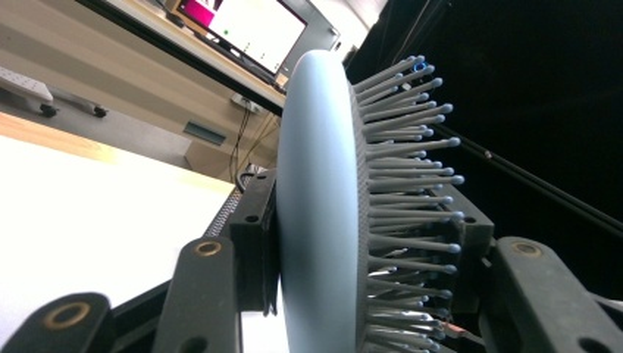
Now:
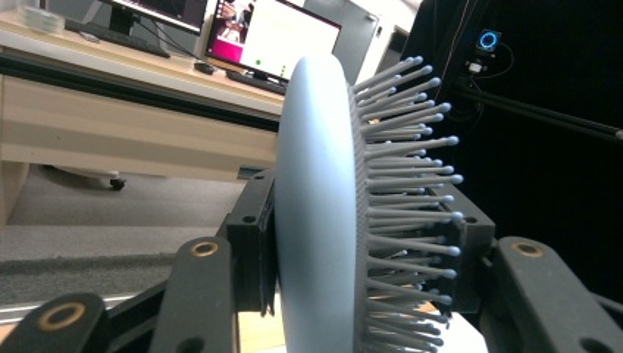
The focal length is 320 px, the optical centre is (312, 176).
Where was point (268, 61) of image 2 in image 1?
[235, 34]
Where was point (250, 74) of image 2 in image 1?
[215, 41]
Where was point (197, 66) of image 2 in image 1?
[169, 16]
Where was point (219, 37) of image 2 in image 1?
out of view
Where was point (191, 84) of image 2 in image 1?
[164, 29]
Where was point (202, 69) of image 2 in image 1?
[173, 20]
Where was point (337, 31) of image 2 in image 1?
[303, 27]
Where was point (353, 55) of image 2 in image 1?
hidden
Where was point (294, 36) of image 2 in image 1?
[264, 19]
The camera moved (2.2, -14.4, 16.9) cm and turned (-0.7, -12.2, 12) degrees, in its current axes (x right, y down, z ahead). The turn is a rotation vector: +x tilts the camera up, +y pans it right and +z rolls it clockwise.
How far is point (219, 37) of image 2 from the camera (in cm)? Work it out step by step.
Match in image 1: out of view, so can't triangulate
Depth by eye ≈ 143.4 cm
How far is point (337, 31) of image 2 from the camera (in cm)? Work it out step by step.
Match in image 1: (303, 27)
Lens distortion: small
Corrected for the turn = (303, 27) rotated by (0.7, 12.2, -12) degrees = (340, 19)
Shift in y = 19 - 31 = -12 px
Pixels from centre = 19 - 176 = -157 px
Depth = (focal length * move down - pixels from centre * move ahead) / shift = (320 * (-14.4) - (-157) * 16.9) / (-12) = (-4608 - (-2653.3)) / (-12) = -1954.7 / (-12) = 162.9 cm
